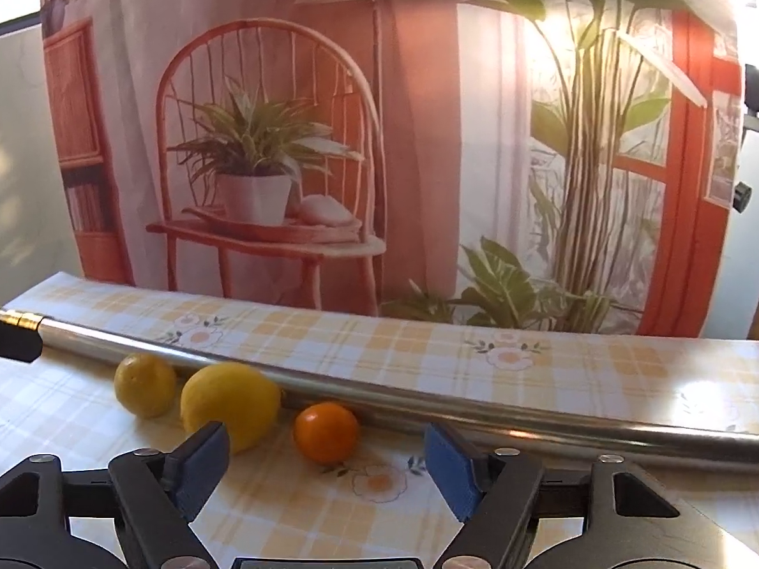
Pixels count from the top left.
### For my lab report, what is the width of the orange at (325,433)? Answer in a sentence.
The span of the orange at (325,433) from edge to edge is 4.0 centimeters.

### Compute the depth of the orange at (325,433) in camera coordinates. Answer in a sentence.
From the viewpoint of this photo, the orange at (325,433) is 26.9 centimeters away.

